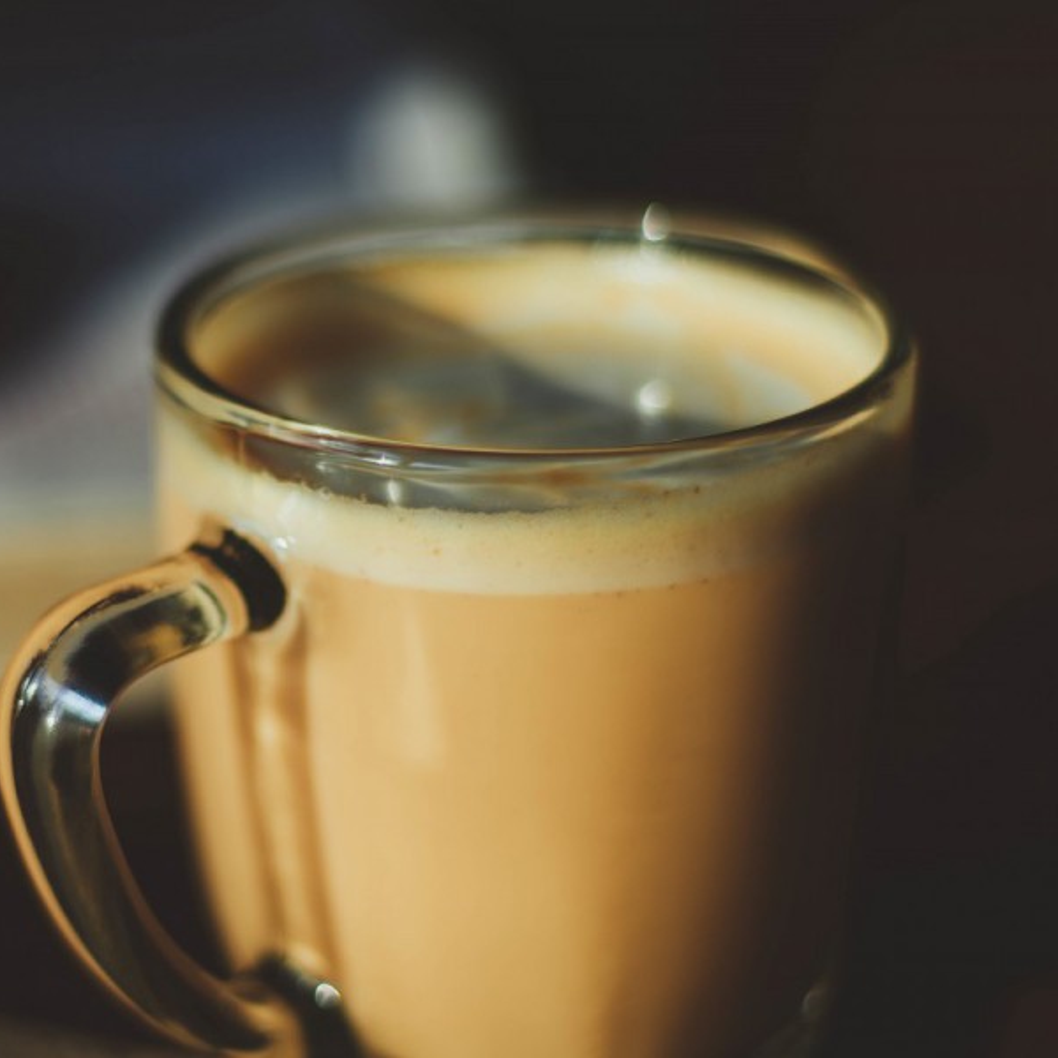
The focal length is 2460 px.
Input: how big is the glass rim of mug lengthwise
(in inches) No need to be exact. Digits only.
Output: 3
